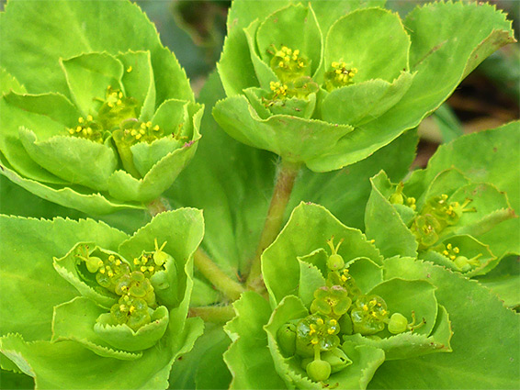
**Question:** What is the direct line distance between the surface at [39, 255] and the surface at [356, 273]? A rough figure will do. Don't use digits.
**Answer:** three centimetres

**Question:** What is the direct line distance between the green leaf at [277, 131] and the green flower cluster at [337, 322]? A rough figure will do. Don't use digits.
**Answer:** two centimetres

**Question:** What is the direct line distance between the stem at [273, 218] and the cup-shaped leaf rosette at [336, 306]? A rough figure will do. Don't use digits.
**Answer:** two centimetres

